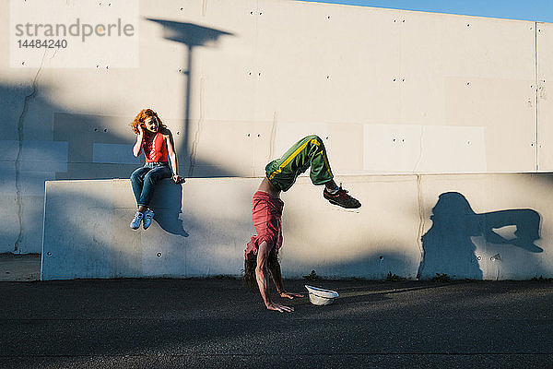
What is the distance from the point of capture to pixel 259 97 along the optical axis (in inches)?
372

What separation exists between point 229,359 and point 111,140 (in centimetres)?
689

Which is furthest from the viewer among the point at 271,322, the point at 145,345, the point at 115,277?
the point at 115,277

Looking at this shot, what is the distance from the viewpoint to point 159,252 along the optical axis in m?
6.11

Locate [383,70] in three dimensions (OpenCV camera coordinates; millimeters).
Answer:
(2027, -2149, 9836)

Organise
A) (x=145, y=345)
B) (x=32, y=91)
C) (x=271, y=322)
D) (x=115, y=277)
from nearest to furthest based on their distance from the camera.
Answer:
(x=145, y=345) → (x=271, y=322) → (x=115, y=277) → (x=32, y=91)

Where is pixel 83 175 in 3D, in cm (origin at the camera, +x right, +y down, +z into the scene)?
(-331, -15, 894)

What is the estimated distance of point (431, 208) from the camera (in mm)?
6148

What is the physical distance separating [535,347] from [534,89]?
8.39 meters

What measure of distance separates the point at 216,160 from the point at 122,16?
9.96ft

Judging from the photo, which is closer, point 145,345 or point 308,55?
point 145,345

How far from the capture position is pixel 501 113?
10.1 metres

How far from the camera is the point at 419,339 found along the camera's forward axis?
11.1 feet

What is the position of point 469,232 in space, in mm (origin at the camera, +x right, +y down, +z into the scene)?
(2260, 556, 6098)

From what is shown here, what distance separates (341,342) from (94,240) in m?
3.80

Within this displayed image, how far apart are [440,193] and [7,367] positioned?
486 centimetres

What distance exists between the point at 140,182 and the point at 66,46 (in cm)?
444

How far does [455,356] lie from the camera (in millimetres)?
2984

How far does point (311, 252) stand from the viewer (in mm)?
6141

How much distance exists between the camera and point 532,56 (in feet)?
33.7

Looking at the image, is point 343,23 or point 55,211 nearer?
point 55,211

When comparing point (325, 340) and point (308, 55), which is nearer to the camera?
point (325, 340)

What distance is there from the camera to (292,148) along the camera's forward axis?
4.45 meters
